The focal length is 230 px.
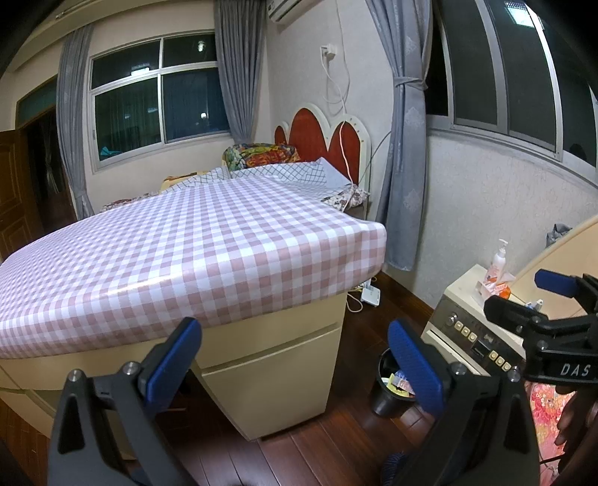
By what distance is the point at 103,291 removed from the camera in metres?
0.208

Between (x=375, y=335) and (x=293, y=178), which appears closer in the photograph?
(x=375, y=335)

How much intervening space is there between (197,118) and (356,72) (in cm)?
174.8

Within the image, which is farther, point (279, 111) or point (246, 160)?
point (279, 111)

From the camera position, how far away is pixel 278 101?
1.965 meters

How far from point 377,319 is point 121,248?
1174mm

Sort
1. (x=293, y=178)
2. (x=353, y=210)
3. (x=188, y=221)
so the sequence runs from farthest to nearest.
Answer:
(x=293, y=178), (x=353, y=210), (x=188, y=221)

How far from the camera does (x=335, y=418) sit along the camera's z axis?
2.262 ft

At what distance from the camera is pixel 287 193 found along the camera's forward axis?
1.646 ft

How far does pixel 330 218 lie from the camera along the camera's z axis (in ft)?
1.161

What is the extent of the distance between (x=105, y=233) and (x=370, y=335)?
113.7cm

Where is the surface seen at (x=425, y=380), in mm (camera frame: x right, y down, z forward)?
(53, 49, 70)

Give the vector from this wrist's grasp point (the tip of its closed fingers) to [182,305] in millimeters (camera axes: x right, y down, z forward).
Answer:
(-129, 23, 112)

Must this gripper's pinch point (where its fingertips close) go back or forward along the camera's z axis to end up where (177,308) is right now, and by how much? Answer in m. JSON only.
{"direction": "forward", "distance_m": 0.111}

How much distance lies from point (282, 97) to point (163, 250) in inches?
86.99

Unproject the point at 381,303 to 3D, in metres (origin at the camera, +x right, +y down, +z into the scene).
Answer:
(0.523, 0.275, 1.240)

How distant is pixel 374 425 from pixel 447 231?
892 mm

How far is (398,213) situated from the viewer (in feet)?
3.047

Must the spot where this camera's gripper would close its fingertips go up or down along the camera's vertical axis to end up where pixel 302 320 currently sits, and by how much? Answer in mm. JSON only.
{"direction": "down", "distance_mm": 70}

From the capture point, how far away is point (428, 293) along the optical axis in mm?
1064

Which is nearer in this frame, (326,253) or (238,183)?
(326,253)

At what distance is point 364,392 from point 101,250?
3.212ft

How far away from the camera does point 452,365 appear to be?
0.066 m

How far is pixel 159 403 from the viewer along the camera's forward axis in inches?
2.49

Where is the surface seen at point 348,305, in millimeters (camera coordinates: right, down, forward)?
(316, 283, 1240)

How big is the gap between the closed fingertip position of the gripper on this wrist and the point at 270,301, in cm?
16.7

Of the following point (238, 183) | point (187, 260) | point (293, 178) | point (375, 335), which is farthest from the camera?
point (293, 178)
